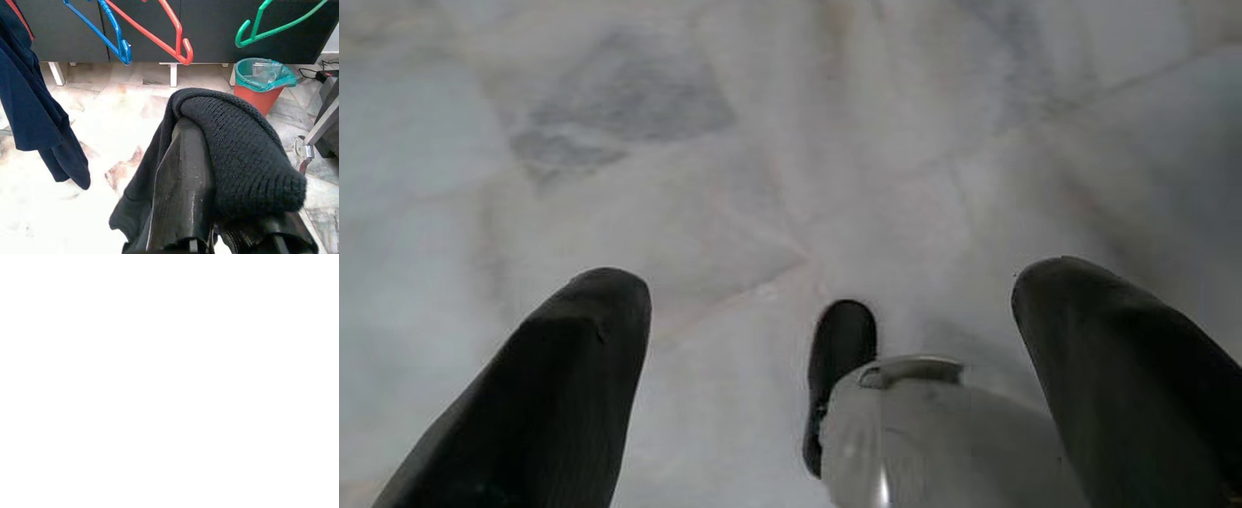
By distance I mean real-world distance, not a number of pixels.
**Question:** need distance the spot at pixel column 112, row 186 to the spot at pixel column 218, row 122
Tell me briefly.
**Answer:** roughly 87.4cm

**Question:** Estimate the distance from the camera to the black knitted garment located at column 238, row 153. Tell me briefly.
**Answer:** I'd say 6.0cm.

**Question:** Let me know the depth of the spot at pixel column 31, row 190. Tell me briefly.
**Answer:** 85.0cm, roughly.

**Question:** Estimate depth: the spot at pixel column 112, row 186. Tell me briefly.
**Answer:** It's 86.3cm away.

